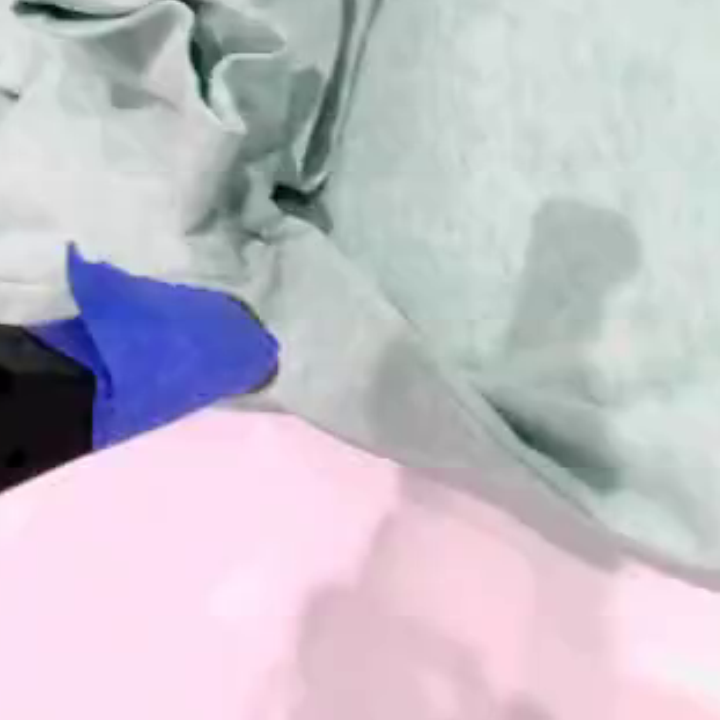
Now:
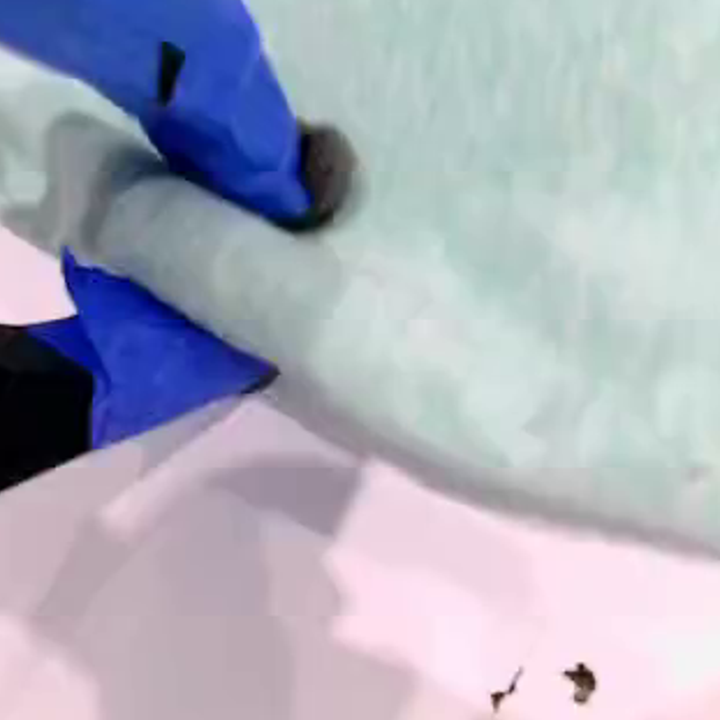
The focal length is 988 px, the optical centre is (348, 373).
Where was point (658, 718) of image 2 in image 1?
out of view
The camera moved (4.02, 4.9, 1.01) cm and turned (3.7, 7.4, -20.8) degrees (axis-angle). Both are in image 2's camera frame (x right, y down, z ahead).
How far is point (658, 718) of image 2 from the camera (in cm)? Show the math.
In image 1: out of view, so can't triangulate
Depth ≈ 10.3 cm
